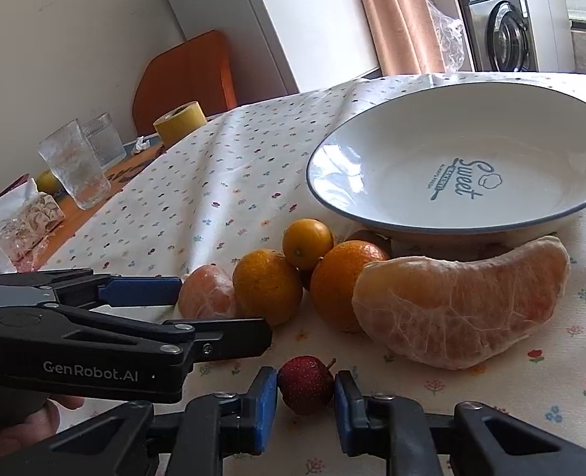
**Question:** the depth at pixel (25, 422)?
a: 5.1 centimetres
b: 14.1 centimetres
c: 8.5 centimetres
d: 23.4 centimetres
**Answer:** b

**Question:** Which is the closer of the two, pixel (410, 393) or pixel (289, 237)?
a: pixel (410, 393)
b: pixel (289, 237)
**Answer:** a

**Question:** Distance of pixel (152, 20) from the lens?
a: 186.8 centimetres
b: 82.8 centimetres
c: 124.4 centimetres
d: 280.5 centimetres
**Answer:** c

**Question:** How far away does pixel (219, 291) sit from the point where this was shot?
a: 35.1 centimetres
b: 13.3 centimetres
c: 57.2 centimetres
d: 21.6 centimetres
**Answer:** d

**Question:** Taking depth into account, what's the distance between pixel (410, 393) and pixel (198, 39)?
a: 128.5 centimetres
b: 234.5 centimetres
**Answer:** a

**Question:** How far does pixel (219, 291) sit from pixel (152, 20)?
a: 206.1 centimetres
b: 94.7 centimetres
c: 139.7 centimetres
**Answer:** c

